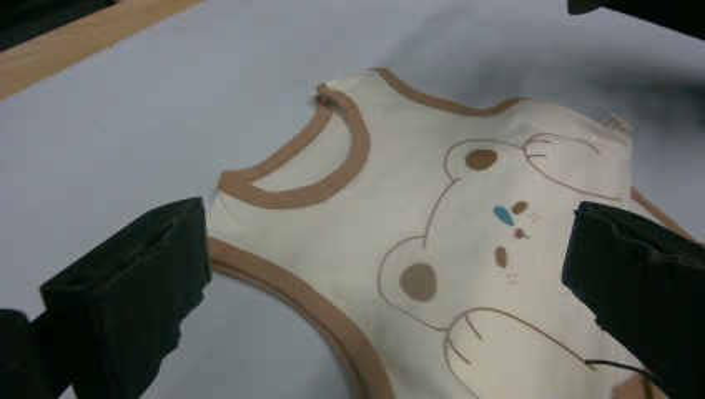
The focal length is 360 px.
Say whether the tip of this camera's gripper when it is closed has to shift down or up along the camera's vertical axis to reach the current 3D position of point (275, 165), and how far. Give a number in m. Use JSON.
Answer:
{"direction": "up", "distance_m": 0.030}

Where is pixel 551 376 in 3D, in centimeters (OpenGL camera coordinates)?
(10.0, -8.9, -17.9)

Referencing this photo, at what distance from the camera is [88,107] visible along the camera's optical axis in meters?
0.266

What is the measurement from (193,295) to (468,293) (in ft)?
0.528

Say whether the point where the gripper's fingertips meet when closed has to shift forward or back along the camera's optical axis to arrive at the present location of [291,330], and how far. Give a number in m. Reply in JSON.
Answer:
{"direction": "forward", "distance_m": 0.070}

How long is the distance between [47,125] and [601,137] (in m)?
0.408

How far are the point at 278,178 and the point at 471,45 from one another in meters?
0.253

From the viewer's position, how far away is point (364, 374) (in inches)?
6.64

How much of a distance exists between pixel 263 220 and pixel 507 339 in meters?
0.152

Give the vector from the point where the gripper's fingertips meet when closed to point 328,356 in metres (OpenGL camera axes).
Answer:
(-0.022, -0.071, -0.064)

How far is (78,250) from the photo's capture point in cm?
20.0

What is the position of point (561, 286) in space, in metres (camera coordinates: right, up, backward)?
(0.123, -0.051, -0.209)

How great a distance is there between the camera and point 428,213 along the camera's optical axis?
23.2 centimetres

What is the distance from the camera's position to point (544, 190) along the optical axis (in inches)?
9.79

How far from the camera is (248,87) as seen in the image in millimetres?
293

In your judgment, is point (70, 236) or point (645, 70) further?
point (645, 70)

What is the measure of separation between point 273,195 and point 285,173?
0.020 metres

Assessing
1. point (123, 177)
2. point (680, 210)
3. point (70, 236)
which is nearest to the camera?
point (70, 236)

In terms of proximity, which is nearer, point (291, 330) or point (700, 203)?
point (291, 330)

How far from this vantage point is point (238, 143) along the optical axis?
25.5cm

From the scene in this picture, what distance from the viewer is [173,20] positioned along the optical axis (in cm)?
34.5

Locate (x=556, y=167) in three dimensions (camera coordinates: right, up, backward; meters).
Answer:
(0.149, 0.023, -0.259)

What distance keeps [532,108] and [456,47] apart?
110mm

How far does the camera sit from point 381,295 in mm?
197

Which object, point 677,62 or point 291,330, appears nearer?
point 291,330

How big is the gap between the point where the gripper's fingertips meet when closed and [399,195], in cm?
12.8

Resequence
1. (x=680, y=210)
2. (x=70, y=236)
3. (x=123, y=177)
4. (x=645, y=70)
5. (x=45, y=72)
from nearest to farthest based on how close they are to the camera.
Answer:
(x=70, y=236) → (x=123, y=177) → (x=680, y=210) → (x=45, y=72) → (x=645, y=70)
